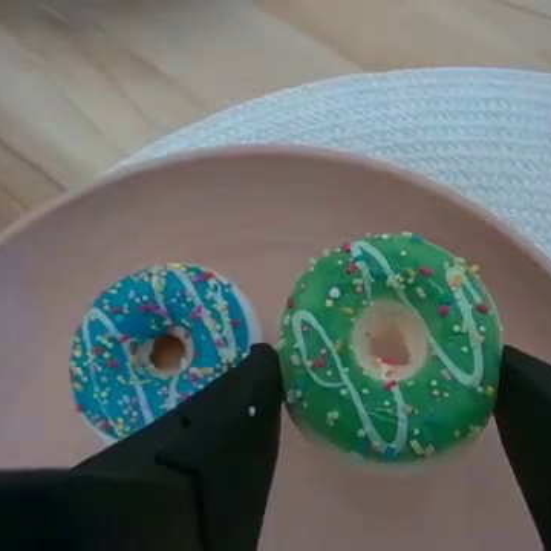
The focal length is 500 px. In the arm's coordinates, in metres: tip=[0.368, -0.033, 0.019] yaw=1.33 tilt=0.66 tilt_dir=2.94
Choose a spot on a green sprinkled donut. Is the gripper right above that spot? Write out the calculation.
Green sprinkled donut: at (387, 345)
Spot straight below the gripper: (382, 365)
Error right in the picture ≈ 0.000 m
Error up in the picture ≈ 0.002 m
Picture right, in the arm's axes = (cos(yaw), sin(yaw)) = (cos(1.33), sin(1.33)) = (0.238, 0.971)
Picture up, in the arm's axes = (-sin(yaw), cos(yaw)) = (-0.971, 0.238)
Move = error right × picture right + error up × picture up = 0.000 × (0.238, 0.971) + 0.002 × (-0.971, 0.238) = (-0.002, 0.000) m
Goal = tip + move = (0.368, -0.033) + (-0.002, 0.000) = (0.366, -0.033) m
Distance to move = √((-0.002)² + 0.000²) = 0.002 m
Lined up (within 0.02 m)? 0.002 < 0.02, so yes
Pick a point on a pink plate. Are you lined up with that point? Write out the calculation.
Pink plate: at (34, 291)
Spot straight below the gripper: (382, 365)
Error right in the picture ≈ -0.091 m
Error up in the picture ≈ 0.021 m
Picture right, in the arm's axes = (cos(yaw), sin(yaw)) = (cos(1.33), sin(1.33)) = (0.238, 0.971)
Picture up, in the arm's axes = (-sin(yaw), cos(yaw)) = (-0.971, 0.238)
Move = error right × picture right + error up × picture up = -0.091 × (0.238, 0.971) + 0.021 × (-0.971, 0.238) = (-0.042, -0.083) m
Goal = tip + move = (0.368, -0.033) + (-0.042, -0.083) = (0.326, -0.116) m
Distance to move = √((-0.042)² + (-0.083)²) = 0.093 m
Lined up (within 0.02 m)? 0.093 ≥ 0.02, so no
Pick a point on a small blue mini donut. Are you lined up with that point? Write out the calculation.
Small blue mini donut: at (163, 351)
Spot straight below the gripper: (382, 365)
Error right in the picture ≈ -0.053 m
Error up in the picture ≈ 0.005 m
Picture right, in the arm's axes = (cos(yaw), sin(yaw)) = (cos(1.33), sin(1.33)) = (0.238, 0.971)
Picture up, in the arm's axes = (-sin(yaw), cos(yaw)) = (-0.971, 0.238)
Move = error right × picture right + error up × picture up = -0.053 × (0.238, 0.971) + 0.005 × (-0.971, 0.238) = (-0.017, -0.050) m
Goal = tip + move = (0.368, -0.033) + (-0.017, -0.050) = (0.351, -0.083) m
Distance to move = √((-0.017)² + (-0.050)²) = 0.053 m
Lined up (within 0.02 m)? 0.053 ≥ 0.02, so no
